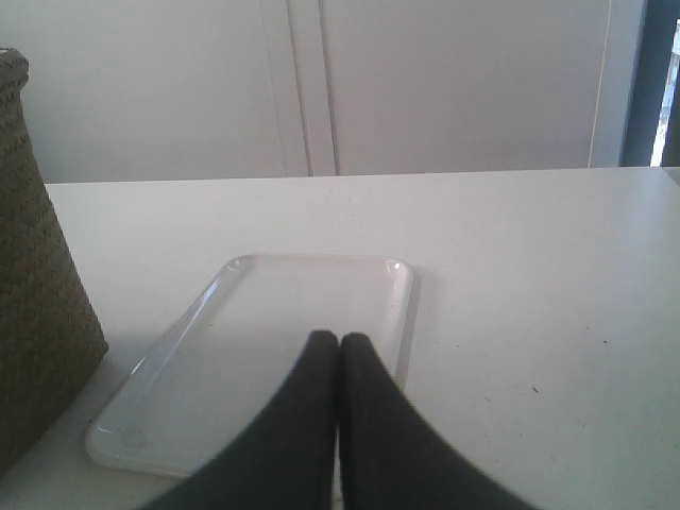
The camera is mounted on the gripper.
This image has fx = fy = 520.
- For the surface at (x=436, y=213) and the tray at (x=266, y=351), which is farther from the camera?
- I think the surface at (x=436, y=213).
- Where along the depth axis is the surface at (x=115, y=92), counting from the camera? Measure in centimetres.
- The camera is 81.8 cm from the surface at (x=115, y=92).
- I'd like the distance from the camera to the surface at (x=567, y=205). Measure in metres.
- 0.579 m, roughly.
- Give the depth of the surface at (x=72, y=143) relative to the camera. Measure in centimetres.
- The camera is 86.7 cm from the surface at (x=72, y=143).
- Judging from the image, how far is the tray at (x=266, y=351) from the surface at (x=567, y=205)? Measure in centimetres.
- Roughly 37.0 cm.
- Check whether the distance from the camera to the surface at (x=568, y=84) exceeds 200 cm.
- No.
